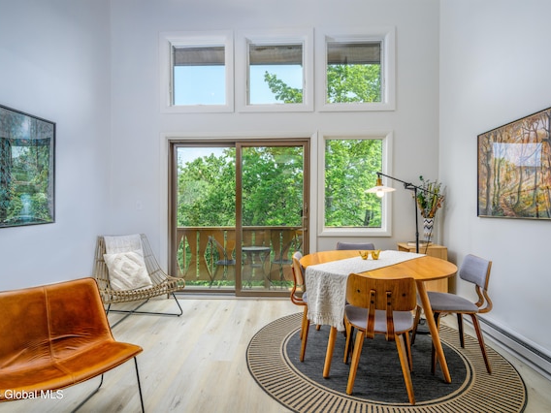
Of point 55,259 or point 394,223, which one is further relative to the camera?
point 394,223

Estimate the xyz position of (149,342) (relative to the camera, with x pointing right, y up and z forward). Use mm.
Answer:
(-1147, -1245, 2587)

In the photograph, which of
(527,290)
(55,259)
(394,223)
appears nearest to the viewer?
(527,290)

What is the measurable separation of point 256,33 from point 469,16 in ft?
7.96

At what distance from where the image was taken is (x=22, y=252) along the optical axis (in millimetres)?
2427

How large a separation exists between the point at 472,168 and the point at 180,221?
3.56 meters

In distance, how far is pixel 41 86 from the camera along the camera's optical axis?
2.66 metres

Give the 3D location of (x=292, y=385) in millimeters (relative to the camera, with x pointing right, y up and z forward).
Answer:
(118, -1229, 1941)

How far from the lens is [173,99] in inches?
150

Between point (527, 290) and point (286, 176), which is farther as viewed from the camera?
point (286, 176)

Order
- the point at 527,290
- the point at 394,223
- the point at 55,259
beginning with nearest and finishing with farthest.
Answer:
the point at 527,290
the point at 55,259
the point at 394,223

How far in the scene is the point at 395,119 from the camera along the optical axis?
362cm

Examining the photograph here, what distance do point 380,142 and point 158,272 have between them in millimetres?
3377

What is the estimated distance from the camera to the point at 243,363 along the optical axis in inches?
87.9

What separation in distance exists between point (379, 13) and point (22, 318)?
4.66 m

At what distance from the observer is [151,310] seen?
132 inches

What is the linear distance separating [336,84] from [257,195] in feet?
5.90

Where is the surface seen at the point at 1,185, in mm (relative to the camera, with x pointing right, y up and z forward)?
(-2160, 165, 2237)

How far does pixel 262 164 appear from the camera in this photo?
148 inches

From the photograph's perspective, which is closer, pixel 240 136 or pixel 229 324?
pixel 229 324

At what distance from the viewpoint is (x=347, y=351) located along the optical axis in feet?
7.18

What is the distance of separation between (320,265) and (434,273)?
0.79 metres

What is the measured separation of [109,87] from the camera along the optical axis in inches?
145
